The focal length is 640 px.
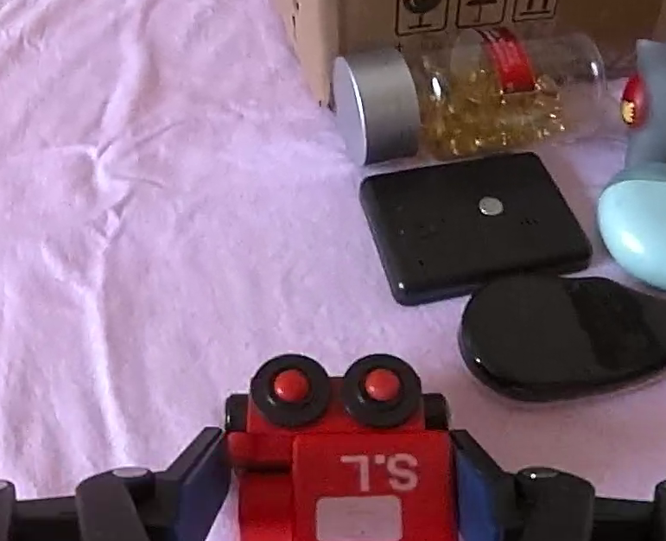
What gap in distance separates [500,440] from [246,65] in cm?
19.1

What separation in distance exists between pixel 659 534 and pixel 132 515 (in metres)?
0.07

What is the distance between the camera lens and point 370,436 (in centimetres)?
13.3

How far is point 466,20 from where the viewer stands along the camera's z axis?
0.22m

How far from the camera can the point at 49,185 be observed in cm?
23.1

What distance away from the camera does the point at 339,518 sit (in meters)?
0.13

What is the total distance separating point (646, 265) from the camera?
18.6cm

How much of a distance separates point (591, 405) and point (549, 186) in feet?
0.26

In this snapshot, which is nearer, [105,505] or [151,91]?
[105,505]

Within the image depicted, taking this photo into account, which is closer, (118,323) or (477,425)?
(477,425)

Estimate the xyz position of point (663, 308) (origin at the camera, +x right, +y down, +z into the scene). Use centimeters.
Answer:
(10.1, 1.1, 17.8)

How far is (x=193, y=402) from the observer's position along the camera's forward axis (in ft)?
0.58

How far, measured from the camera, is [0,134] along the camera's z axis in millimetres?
254

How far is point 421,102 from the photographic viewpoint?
201 mm

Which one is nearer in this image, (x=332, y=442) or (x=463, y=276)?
(x=332, y=442)

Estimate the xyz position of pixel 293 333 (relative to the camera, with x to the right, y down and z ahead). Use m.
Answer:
(-0.012, 0.018, 0.190)

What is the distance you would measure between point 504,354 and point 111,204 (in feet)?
0.47
